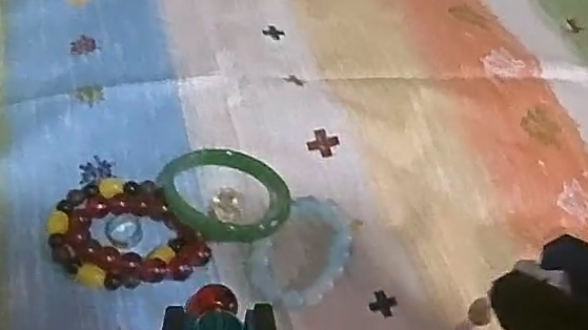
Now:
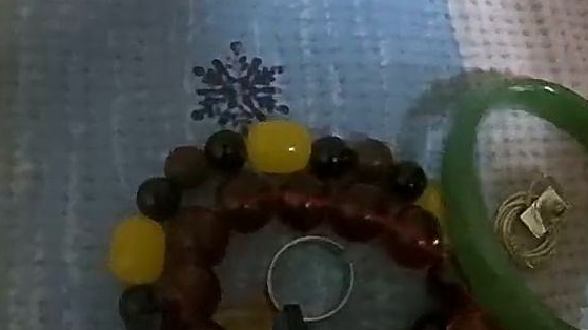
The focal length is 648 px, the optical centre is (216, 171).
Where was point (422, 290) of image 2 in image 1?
[172, 230]
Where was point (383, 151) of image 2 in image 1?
[151, 184]
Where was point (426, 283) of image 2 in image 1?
[173, 227]
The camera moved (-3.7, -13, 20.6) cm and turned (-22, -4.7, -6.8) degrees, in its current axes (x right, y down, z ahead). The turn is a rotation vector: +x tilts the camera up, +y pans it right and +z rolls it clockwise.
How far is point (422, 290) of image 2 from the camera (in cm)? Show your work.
Match in image 1: (172, 230)
Lens distortion: too large to triangulate
Depth by eye ≈ 14.0 cm
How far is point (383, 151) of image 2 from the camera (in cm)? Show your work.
Match in image 1: (151, 184)
Lens distortion: small
With the camera's turn undone = (151, 184) rotated by (22, 4.7, 6.8) degrees = (217, -80)
Disparity in y = -80 - 151 = -231 px
Pixels from centre = -80 - 171 = -251 px
Depth = (focal length × move down - pixels from centre × move ahead) / disparity = (648 × (-13) - (-251) × 20.6) / (-231) = (-8424 - (-5170.6)) / (-231) = -3253.4 / (-231) = 14.1 cm
